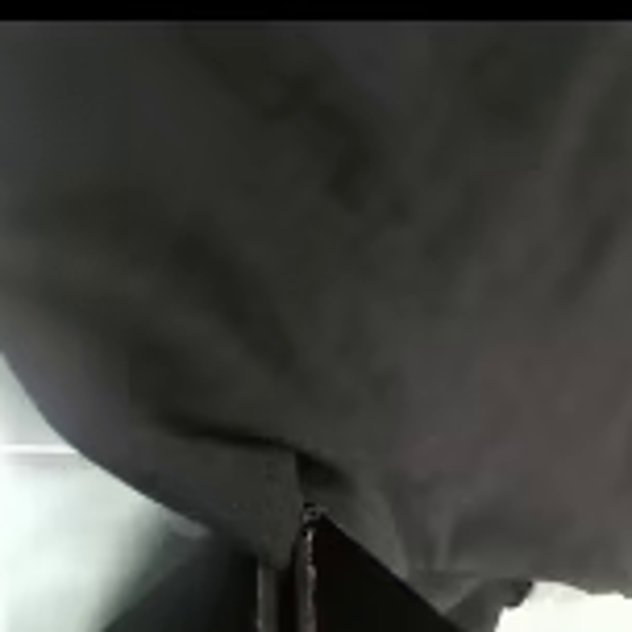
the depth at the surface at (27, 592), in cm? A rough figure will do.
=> The surface at (27, 592) sits about 19 centimetres away.
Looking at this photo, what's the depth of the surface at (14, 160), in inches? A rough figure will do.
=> The depth is 6 inches.
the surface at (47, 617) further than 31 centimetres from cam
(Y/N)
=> N
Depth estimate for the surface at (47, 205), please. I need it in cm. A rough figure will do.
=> 15 centimetres from the camera.
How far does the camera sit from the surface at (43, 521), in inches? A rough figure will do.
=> I'd say 7 inches.
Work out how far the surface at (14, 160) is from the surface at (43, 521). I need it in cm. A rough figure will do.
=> The distance is about 7 centimetres.
